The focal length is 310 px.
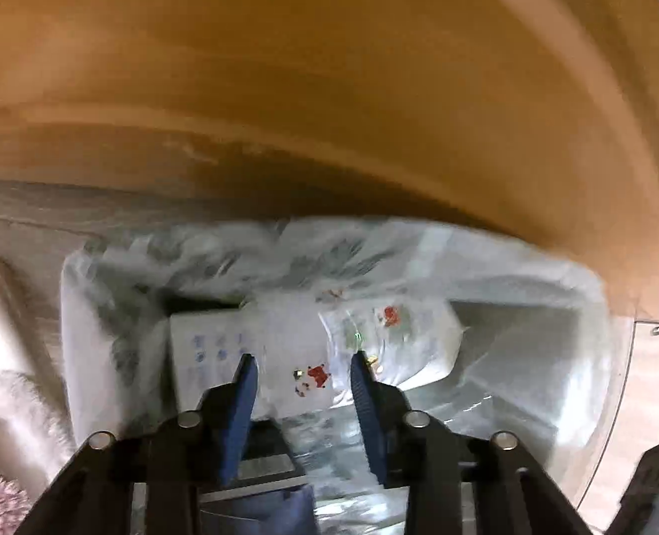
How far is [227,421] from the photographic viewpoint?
72 mm

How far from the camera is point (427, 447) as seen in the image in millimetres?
62

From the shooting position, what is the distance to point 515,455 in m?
0.056

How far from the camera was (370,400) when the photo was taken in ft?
0.284

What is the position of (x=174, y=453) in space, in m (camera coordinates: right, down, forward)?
(-0.035, 0.043, 0.054)

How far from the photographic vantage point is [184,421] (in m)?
0.066

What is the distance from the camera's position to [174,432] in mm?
61

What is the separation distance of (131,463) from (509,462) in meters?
0.094

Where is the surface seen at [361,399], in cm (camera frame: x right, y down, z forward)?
(1.1, 4.4, 9.6)

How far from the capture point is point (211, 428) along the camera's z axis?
6.8cm

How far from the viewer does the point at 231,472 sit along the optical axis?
0.066 meters

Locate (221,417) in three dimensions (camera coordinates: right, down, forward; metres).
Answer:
(-0.029, 0.041, 0.073)

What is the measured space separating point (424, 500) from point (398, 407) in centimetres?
3.4

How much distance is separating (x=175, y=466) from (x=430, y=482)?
2.20 inches

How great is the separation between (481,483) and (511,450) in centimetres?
1.1

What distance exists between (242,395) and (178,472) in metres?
0.037

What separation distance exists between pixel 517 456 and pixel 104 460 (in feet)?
0.336

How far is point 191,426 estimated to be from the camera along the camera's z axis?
0.212ft
